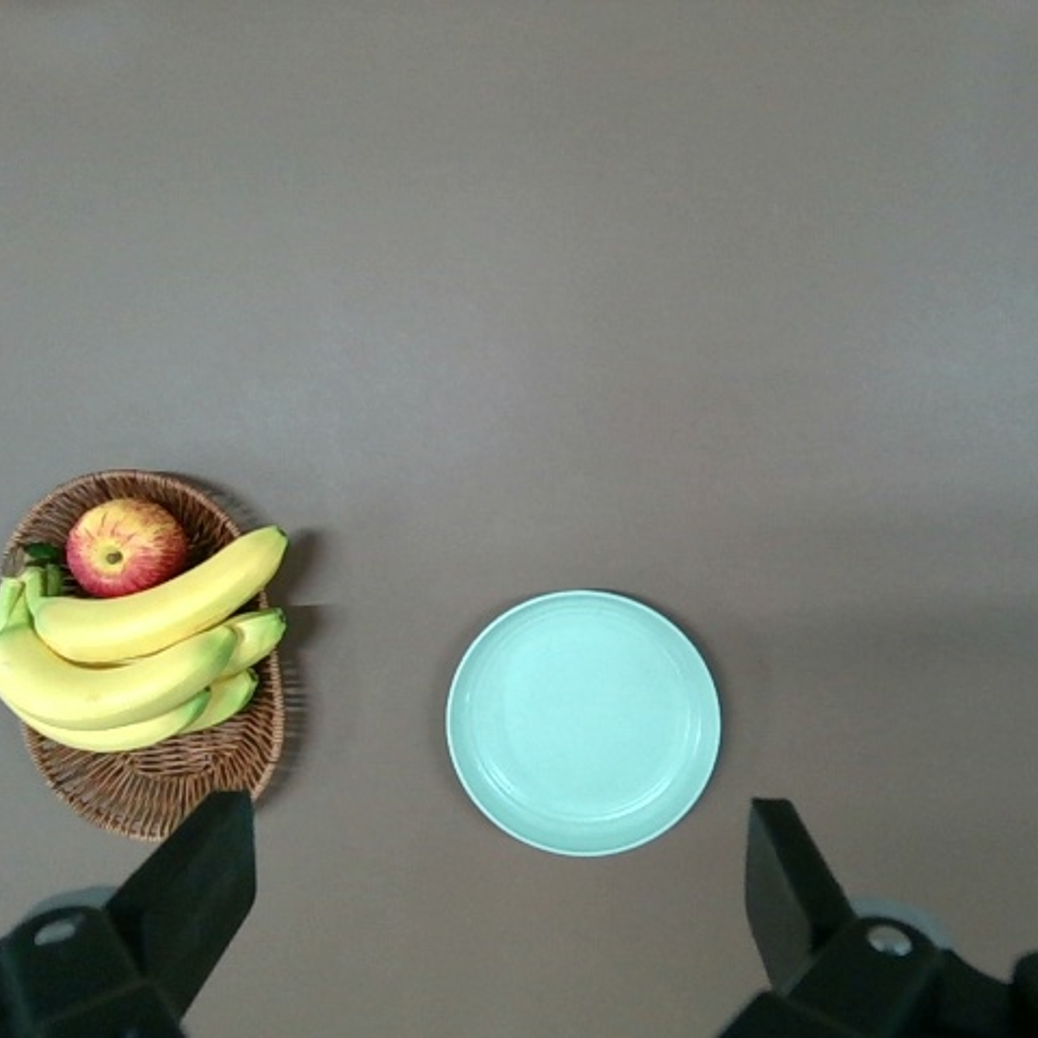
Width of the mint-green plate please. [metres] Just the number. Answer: 0.198
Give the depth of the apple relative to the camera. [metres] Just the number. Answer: 0.568
